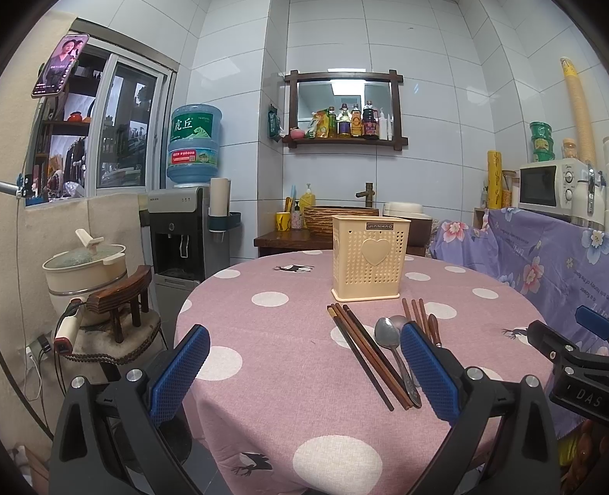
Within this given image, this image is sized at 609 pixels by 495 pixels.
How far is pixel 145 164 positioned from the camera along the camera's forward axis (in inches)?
37.90

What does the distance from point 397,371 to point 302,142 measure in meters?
1.418

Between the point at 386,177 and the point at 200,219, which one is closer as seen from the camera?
the point at 200,219

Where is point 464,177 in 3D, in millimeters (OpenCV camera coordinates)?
(1043, -466, 1244)

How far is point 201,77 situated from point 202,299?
4.478 ft

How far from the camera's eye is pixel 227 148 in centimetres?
111.6

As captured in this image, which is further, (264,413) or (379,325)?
(379,325)

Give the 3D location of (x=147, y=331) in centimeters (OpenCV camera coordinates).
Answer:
(-39.9, 21.0, 48.0)

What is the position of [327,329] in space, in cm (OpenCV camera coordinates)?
(3.4, 12.2, 33.6)

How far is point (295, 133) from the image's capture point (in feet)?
4.361

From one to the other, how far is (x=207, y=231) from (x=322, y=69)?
1.311m

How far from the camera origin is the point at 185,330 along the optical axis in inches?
12.34

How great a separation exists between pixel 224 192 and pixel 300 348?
0.824 m

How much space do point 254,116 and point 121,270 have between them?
3.094ft

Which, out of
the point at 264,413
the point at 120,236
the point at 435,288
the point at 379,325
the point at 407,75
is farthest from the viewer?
the point at 407,75

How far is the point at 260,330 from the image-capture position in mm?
333

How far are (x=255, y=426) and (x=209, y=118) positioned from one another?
115.0cm

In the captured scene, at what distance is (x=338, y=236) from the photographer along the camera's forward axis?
1.385ft

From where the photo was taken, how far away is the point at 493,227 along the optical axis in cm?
100.4

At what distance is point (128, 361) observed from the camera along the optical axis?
0.385m

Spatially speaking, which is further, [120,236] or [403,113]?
[403,113]

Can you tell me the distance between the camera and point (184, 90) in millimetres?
1065

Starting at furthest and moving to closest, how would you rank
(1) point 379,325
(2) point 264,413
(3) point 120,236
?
(3) point 120,236 → (1) point 379,325 → (2) point 264,413
